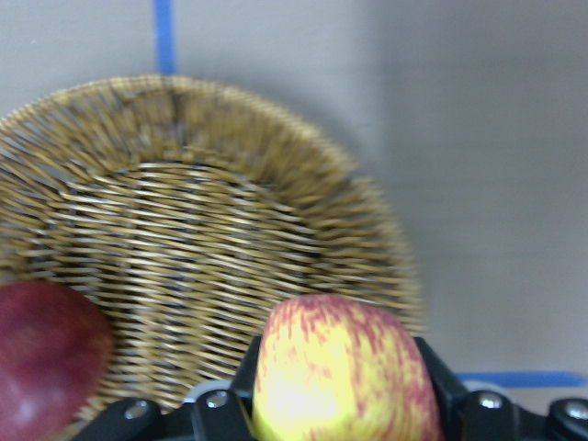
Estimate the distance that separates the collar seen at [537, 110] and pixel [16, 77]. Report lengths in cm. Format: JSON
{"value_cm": null}
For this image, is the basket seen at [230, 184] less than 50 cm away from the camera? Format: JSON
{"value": true}
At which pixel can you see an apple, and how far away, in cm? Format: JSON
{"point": [340, 377], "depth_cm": 11.0}
